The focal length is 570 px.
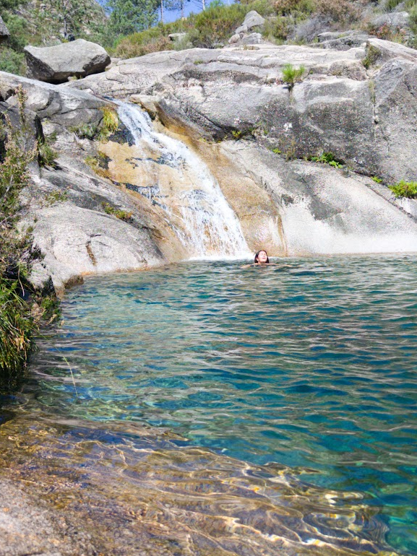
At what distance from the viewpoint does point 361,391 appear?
4.94 metres

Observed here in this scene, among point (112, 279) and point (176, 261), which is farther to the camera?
point (176, 261)

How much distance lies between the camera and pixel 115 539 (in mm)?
2829

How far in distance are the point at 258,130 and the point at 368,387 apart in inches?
588

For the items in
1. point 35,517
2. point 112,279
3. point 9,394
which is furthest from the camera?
point 112,279

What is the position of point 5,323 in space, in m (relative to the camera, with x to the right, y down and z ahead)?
(-1.79, 0.40, 5.09)

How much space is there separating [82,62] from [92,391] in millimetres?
19440

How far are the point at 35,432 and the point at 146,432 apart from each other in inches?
32.6

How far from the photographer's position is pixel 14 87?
49.8 feet

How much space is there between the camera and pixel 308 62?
1976cm

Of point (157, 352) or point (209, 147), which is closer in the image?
point (157, 352)

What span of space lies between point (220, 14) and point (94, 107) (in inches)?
560

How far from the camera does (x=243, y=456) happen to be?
391 centimetres

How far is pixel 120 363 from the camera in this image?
20.2 feet

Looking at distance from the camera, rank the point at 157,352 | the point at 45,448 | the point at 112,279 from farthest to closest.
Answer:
1. the point at 112,279
2. the point at 157,352
3. the point at 45,448

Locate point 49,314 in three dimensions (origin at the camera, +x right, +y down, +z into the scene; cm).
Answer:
(-172, 40, 623)

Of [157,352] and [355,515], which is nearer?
[355,515]

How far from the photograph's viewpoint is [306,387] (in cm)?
514

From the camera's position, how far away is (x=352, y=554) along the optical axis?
9.28 feet

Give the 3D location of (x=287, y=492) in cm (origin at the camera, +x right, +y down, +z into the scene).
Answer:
(48, 131, 343)

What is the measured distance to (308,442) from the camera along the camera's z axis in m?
4.09

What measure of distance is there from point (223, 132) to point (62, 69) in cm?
740

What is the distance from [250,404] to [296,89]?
1573 cm
